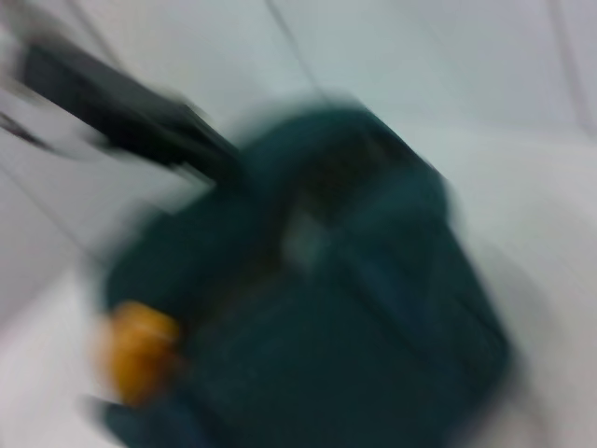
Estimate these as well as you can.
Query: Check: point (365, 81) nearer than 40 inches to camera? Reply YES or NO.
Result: YES
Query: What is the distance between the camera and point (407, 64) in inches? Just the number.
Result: 22.5
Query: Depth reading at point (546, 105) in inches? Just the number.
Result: 18.8
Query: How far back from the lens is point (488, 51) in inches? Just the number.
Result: 19.4
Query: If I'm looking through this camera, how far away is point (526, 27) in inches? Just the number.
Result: 17.9
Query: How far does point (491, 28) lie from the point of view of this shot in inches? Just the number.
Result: 18.7
